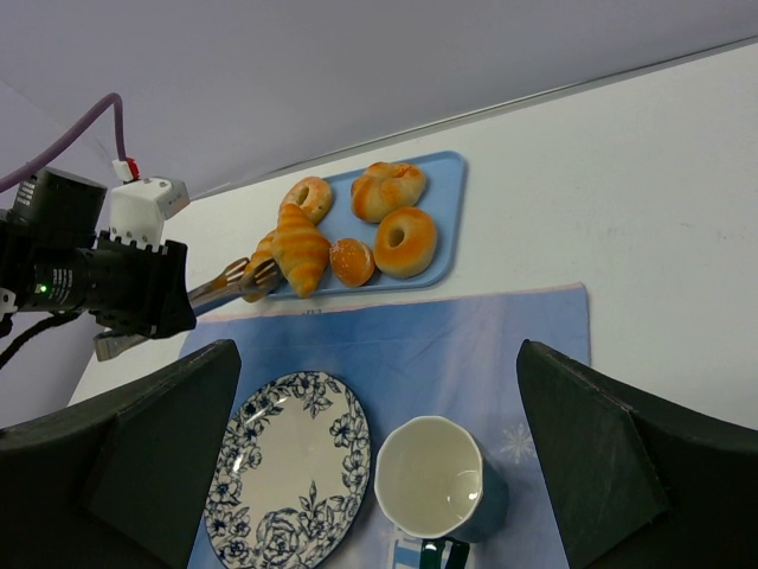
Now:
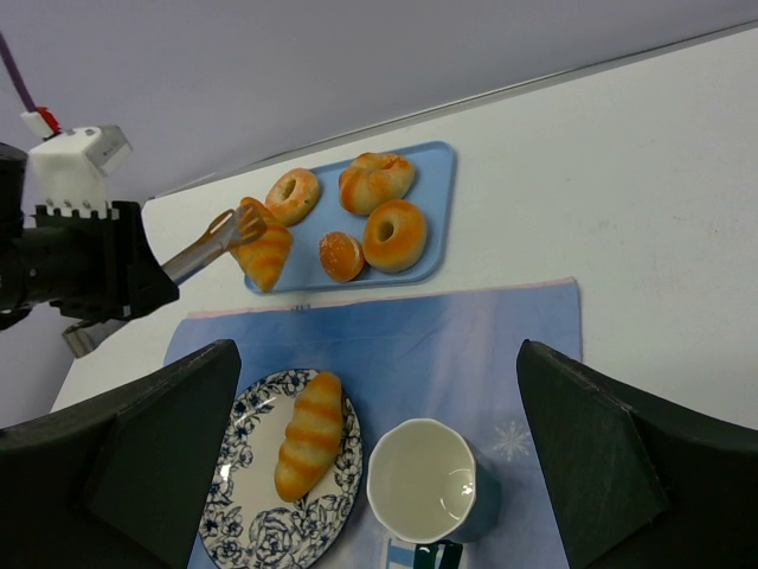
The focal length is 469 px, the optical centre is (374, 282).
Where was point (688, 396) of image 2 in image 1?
[697, 399]
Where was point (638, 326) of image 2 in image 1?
[647, 330]
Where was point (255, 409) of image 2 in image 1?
[265, 411]
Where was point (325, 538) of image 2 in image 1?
[332, 539]
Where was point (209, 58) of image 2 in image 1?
[227, 70]
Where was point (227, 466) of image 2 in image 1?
[237, 467]
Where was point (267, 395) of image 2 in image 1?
[277, 397]
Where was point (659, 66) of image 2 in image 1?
[667, 79]
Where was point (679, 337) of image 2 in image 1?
[687, 341]
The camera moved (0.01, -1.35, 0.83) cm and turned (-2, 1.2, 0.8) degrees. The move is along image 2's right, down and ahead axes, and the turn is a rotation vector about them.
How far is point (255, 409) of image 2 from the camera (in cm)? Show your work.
In image 1: (265, 411)
Lens distortion: small
Without the rotation = (265, 411) rotated by (2, -1.2, -0.8) degrees = (257, 396)
Disparity in y = 396 − 409 = -13 px
Pixels from centre = 396 − 282 = 114 px
Depth = (focal length × move down − pixels from centre × move ahead) ÷ disparity = (469 × (-1.35) − 114 × 0.83) ÷ (-13) = (-633.15 − 94.62) ÷ (-13) = -727.77 ÷ (-13) = 56.0 cm
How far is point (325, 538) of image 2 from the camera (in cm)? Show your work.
In image 1: (332, 539)
Lens distortion: small
Without the rotation = (332, 539) rotated by (2, -1.2, -0.8) degrees = (326, 519)
Disparity in y = 519 − 538 = -19 px
Pixels from centre = 519 − 282 = 237 px
Depth = (focal length × move down − pixels from centre × move ahead) ÷ disparity = (469 × (-1.35) − 237 × 0.83) ÷ (-19) = (-633.15 − 196.71) ÷ (-19) = -829.86 ÷ (-19) = 43.7 cm
